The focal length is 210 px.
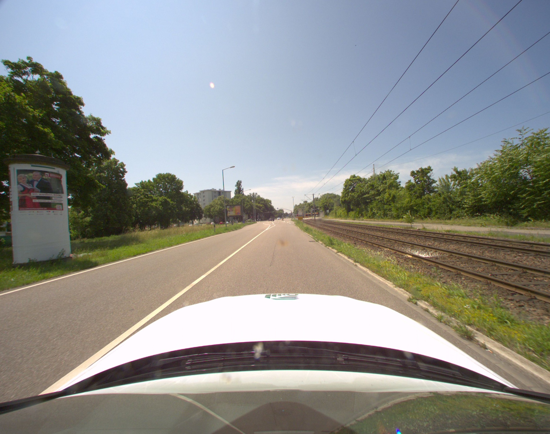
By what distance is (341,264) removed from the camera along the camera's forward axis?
21.5 ft

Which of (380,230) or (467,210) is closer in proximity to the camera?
(380,230)

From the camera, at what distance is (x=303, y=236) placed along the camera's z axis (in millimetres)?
16426

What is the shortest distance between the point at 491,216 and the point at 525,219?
2697 millimetres

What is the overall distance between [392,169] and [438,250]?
37595 millimetres

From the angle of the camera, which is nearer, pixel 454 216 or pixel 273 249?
pixel 273 249

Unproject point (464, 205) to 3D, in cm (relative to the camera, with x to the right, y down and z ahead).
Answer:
(1794, -102, 1990)

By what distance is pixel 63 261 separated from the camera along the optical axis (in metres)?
7.46

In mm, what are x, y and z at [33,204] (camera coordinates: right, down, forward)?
(-8858, -404, 7434)

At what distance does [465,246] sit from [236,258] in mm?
9220

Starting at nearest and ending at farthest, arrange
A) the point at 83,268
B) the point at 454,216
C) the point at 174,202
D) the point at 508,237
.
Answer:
1. the point at 83,268
2. the point at 508,237
3. the point at 454,216
4. the point at 174,202

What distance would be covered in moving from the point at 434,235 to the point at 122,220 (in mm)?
43937

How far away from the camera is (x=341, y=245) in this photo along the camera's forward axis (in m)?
9.82

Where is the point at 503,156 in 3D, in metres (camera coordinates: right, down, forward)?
(16.50, -4.32, 15.13)

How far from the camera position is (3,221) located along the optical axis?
20088 millimetres

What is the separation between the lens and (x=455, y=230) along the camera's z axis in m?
14.9

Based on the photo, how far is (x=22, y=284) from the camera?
5332 mm

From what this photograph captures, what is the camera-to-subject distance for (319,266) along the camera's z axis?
647 centimetres

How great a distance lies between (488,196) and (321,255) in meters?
18.3

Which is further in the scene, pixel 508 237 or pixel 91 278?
pixel 508 237

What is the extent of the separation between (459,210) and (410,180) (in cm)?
982

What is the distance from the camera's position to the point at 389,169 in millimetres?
40688

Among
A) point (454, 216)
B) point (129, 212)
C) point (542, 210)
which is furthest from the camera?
point (129, 212)
